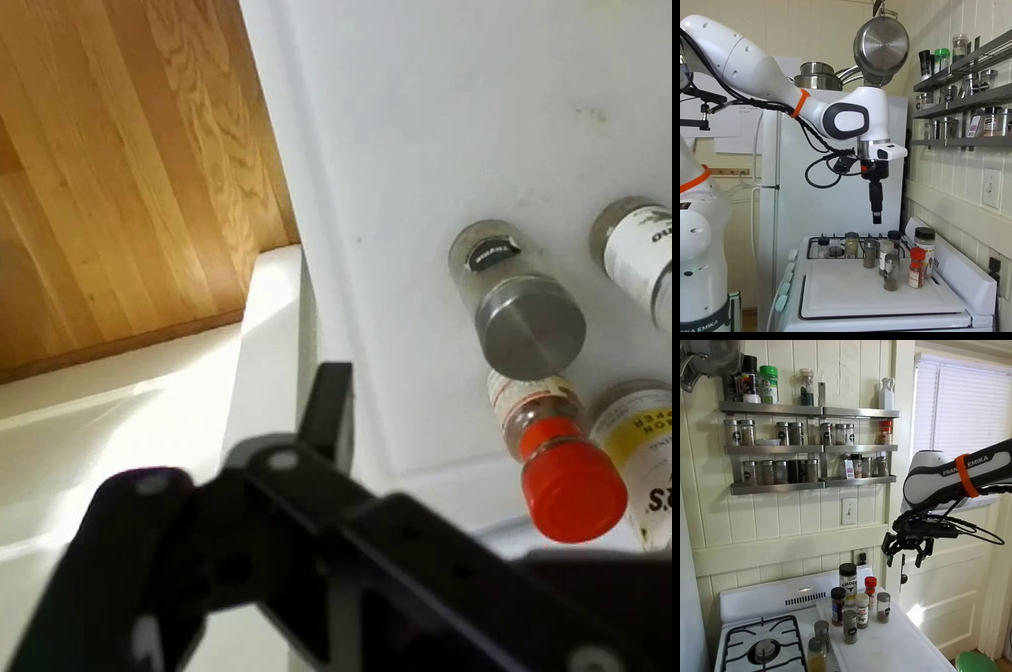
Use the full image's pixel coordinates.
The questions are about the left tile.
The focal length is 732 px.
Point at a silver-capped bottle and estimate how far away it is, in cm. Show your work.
Location: (514, 298)
Edge pixels: (472, 317), (558, 282)
Size in pixels = sqrt((558 - 472)**2 + (317 - 282)**2) = 93 px
Real size ~ 3.9 cm
Distance from the camera = focal length * real size / size in pixels = 732 * 3.9 / 93 = 30.7 cm
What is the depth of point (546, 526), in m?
0.330
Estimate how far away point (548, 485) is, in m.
0.324
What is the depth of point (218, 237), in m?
1.359
